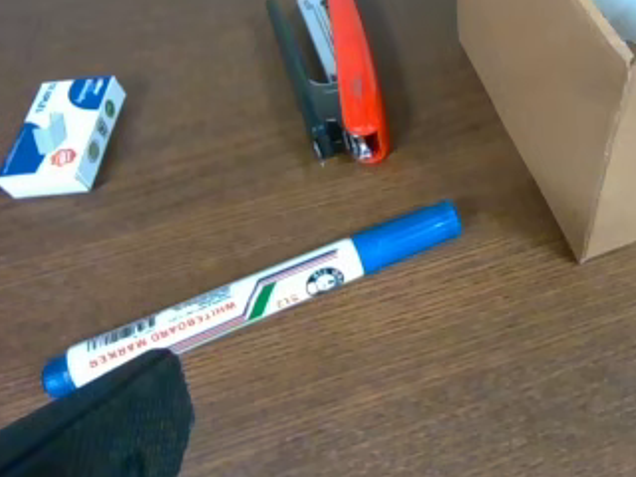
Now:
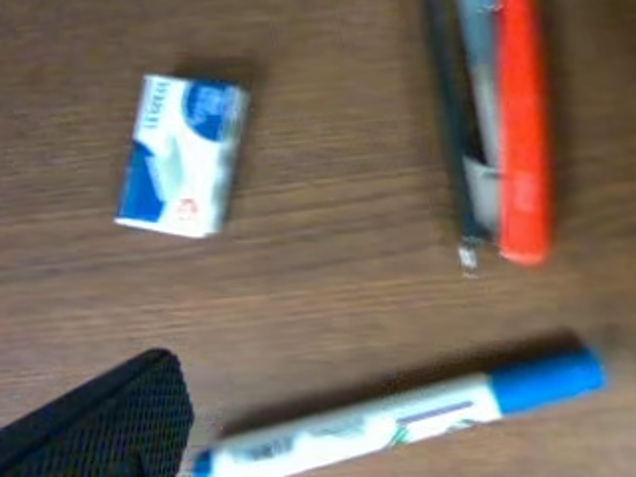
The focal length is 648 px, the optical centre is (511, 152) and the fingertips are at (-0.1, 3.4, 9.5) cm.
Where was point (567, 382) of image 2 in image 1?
[426, 228]
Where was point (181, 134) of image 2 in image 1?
[65, 109]
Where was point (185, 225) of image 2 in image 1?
[62, 171]
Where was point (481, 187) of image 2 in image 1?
[323, 97]
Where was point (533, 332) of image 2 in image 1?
[391, 214]
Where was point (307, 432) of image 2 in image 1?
[170, 310]
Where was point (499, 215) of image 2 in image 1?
[340, 107]
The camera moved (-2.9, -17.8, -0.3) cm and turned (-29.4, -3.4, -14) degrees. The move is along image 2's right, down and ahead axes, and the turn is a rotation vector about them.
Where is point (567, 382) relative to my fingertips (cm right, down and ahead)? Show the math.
Same point in image 1: (426, 228)
Lens distortion: small
Corrected for the turn = (426, 228) rotated by (29.4, 3.4, 14) degrees = (486, -136)
Parallax in y = -136 - 382 = -518 px
Pixels from centre = -136 - 152 = -288 px
Depth = (focal length * move down - pixels from centre * move ahead) / parallax = (648 * (-17.8) - (-288) * (-0.3)) / (-518) = (-11534.4 - 86.4) / (-518) = -11620.8 / (-518) = 22.4 cm
Right of the camera = (x - centre x) * depth / focal length = (567 - 511) * 22.4 / 648 = 1.9 cm
Down from the camera = (y - centre y) * depth / focal length = (382 - 152) * 22.4 / 648 = 8.0 cm
From the fingertips = (right, down, depth) - fingertips = (1.9, 8.0, 22.4) - (-0.1, 3.4, 9.5) = (2.0, 4.6, 12.9) cm
Between the fingers? no
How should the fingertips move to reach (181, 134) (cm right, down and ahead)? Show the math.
Same point in image 1: (65, 109)
Lens distortion: small
Corrected for the turn = (65, 109) rotated by (29.4, 3.4, 14) degrees = (95, -395)
Parallax in y = -395 - 134 = -529 px
Pixels from centre = -395 - 152 = -547 px
Depth = (focal length * move down - pixels from centre * move ahead) / parallax = (648 * (-17.8) - (-547) * (-0.3)) / (-529) = (-11534.4 - 164.1) / (-529) = -11698.5 / (-529) = 22.1 cm
Right of the camera = (x - centre x) * depth / focal length = (181 - 511) * 22.1 / 648 = -11.3 cm
Down from the camera = (y - centre y) * depth / focal length = (134 - 152) * 22.1 / 648 = -0.6 cm
From the fingertips = (right, down, depth) - fingertips = (-11.3, -0.6, 22.1) - (-0.1, 3.4, 9.5) = (-11.2, -4.0, 12.6) cm
Between the fingers? no
